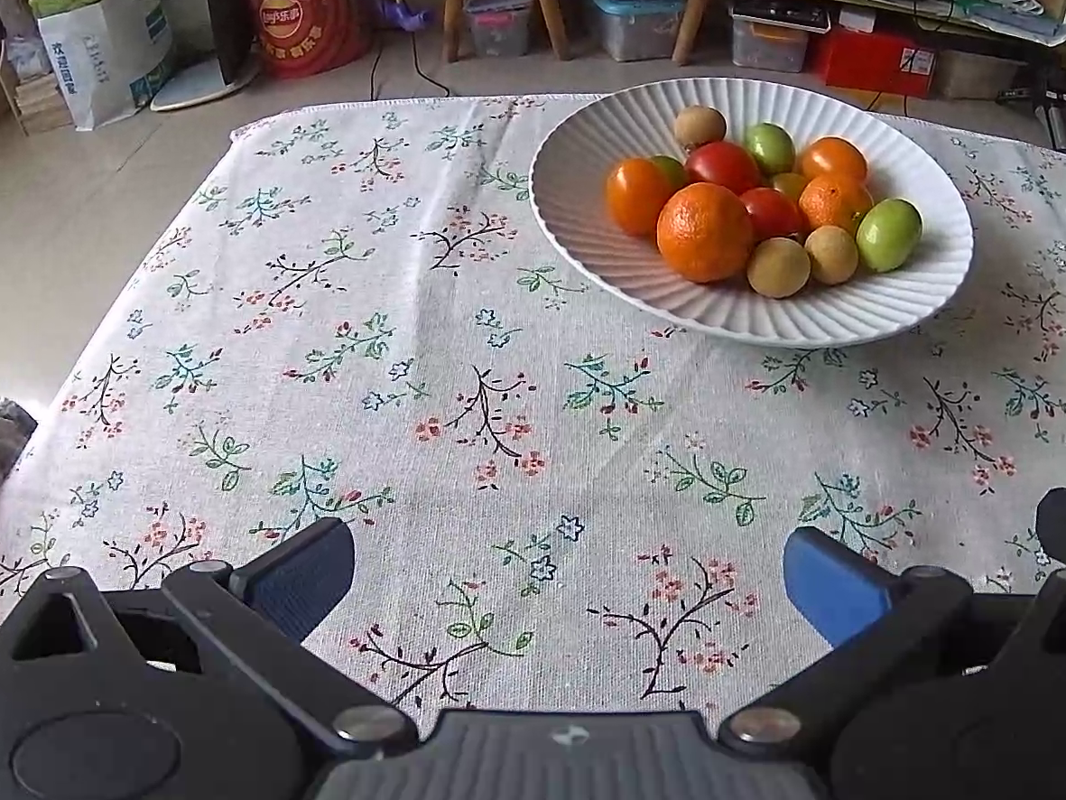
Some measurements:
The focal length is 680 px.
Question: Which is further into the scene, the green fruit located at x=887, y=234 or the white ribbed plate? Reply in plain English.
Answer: the white ribbed plate

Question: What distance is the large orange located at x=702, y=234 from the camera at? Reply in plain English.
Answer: It's 25.4cm away.

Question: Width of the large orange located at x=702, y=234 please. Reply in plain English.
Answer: roughly 4.0cm

